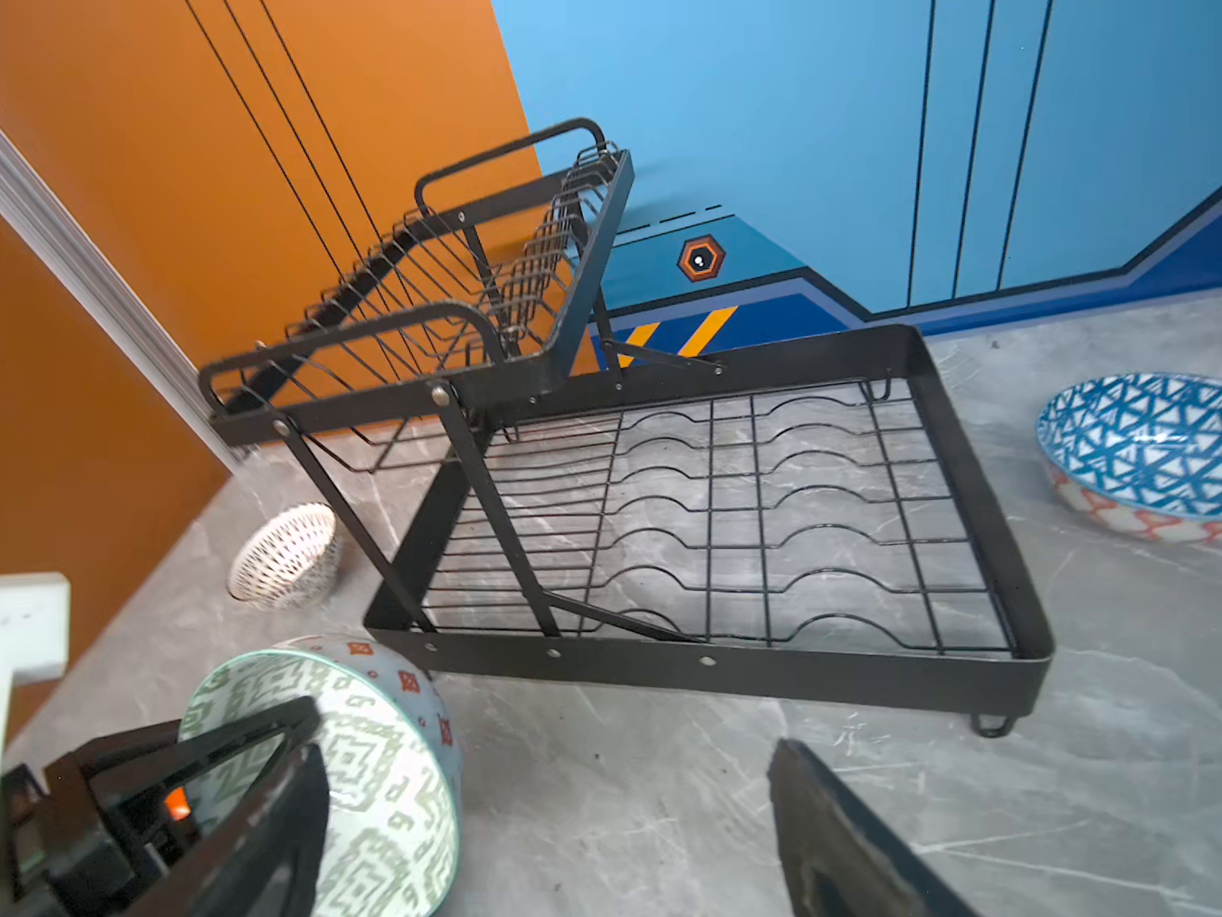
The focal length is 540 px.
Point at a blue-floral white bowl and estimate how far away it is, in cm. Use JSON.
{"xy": [1179, 455], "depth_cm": 33.9}
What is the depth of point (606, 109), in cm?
48.1
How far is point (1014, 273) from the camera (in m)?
0.496
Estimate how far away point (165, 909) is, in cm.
6.0
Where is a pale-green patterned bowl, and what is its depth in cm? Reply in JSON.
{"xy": [383, 738], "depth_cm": 23.6}
